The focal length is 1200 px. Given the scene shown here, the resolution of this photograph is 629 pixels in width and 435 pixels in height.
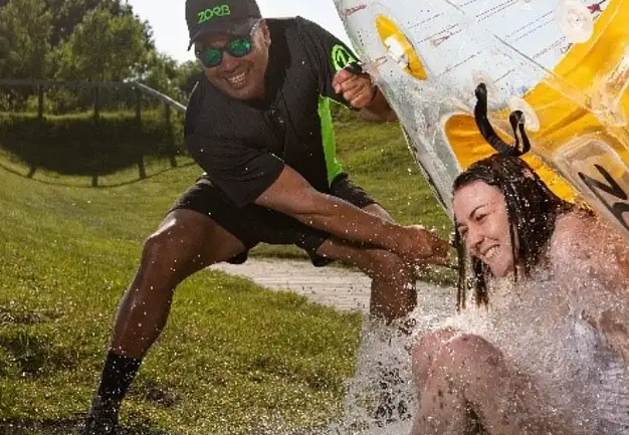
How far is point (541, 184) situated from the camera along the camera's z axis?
283 cm

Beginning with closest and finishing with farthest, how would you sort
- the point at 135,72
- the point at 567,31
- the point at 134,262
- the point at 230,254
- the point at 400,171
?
the point at 567,31, the point at 230,254, the point at 134,262, the point at 400,171, the point at 135,72

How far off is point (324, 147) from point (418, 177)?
988 centimetres

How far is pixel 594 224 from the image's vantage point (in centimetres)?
273

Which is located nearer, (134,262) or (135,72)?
(134,262)

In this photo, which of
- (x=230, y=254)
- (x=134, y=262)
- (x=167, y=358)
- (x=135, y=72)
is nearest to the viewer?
(x=230, y=254)

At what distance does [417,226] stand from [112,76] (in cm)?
2767

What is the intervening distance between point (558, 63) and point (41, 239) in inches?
295

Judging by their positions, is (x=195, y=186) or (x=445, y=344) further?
(x=195, y=186)

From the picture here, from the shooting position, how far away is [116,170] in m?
19.3

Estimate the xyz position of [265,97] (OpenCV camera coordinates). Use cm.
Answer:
(-16, -39, 396)

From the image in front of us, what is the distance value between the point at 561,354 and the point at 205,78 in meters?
1.70

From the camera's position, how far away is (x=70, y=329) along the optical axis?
5901 mm

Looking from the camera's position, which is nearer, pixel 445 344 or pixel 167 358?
pixel 445 344

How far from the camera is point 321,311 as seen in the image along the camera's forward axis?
26.2 feet

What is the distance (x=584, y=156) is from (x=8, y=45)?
35.2 meters

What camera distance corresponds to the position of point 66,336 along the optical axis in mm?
5764

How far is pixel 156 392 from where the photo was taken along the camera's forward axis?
17.3ft

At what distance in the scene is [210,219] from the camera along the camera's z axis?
400 cm

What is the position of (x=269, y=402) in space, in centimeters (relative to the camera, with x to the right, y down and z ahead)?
(-20, 82, 531)

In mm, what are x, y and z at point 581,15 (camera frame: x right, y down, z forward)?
(574, -434, 2595)

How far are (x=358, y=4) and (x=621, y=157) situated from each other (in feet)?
2.75

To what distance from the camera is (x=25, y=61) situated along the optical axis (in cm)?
3504
